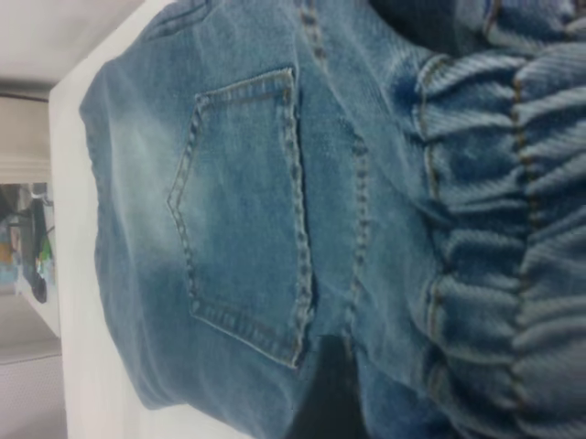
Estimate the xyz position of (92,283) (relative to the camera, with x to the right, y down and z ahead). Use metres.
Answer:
(-0.223, 0.067, 0.640)

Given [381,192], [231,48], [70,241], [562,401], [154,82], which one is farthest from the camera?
[70,241]

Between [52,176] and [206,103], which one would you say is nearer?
[206,103]

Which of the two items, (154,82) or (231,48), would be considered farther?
(154,82)

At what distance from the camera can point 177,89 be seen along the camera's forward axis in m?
0.31

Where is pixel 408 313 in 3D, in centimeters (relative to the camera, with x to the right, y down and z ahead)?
(2.9, 2.1, 13.4)

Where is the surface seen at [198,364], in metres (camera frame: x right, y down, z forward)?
(-0.047, 0.074, 0.294)

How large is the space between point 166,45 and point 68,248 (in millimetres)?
520

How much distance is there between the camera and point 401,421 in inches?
5.46

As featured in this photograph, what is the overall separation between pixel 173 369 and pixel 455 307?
0.765 feet

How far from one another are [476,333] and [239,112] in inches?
6.63

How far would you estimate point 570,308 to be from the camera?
0.09 meters

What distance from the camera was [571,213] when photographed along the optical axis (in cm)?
9.5

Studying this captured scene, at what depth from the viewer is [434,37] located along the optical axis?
0.14 meters

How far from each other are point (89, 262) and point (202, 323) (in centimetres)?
40.2

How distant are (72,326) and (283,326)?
0.62 m

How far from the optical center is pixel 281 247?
0.766ft

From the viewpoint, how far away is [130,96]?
13.96 inches

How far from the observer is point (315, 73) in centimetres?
19.3

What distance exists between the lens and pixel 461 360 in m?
0.11

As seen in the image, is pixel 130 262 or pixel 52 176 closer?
pixel 130 262

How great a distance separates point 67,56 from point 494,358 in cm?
75.3

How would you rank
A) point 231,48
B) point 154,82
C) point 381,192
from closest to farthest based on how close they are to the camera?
point 381,192
point 231,48
point 154,82
